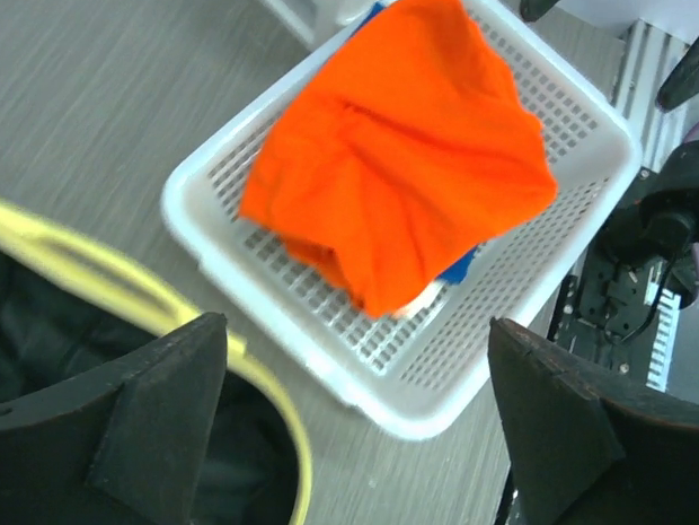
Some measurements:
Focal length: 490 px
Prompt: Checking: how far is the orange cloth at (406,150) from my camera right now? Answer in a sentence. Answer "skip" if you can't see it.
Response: Along the camera's viewing axis, the orange cloth at (406,150) is 14.0 inches out.

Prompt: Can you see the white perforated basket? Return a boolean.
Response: true

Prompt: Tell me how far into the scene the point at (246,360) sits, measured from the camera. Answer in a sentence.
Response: Measured from the camera, the point at (246,360) is 12.2 inches away.

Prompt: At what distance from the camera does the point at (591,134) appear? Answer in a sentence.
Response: The point at (591,134) appears at a camera distance of 17.7 inches.

